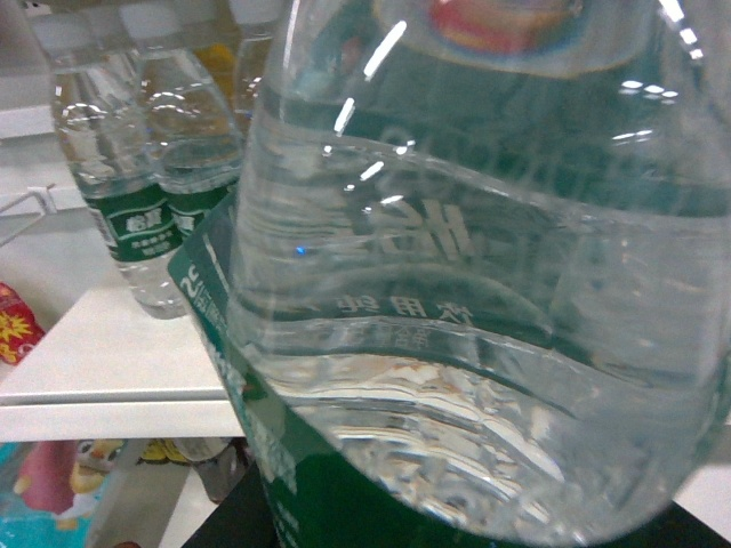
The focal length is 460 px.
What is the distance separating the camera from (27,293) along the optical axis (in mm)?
711

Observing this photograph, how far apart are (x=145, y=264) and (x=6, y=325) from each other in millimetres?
515

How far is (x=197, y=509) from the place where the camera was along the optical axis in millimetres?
560

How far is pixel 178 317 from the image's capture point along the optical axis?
0.387 m

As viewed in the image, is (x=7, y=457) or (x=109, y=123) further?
(x=7, y=457)

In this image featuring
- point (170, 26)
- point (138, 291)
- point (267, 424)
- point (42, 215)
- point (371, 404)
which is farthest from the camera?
point (42, 215)

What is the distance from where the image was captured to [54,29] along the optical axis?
27.4 centimetres

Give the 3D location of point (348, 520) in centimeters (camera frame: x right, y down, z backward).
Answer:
(-0.4, 3.3, -6.3)

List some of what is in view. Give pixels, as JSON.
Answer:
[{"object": "clear ribbed water bottle", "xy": [480, 321]}]

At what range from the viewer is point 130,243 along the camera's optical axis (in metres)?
0.339

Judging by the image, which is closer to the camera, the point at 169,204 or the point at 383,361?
the point at 383,361

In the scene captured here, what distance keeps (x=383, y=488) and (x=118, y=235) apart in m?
0.340

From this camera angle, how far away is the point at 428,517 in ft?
0.195

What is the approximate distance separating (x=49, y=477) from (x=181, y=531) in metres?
0.158

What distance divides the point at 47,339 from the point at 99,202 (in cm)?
14.9

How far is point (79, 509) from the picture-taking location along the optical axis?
0.484 m

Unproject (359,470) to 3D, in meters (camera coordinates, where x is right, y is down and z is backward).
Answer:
(-0.002, 0.025, -0.061)

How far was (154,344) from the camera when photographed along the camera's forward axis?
363 mm
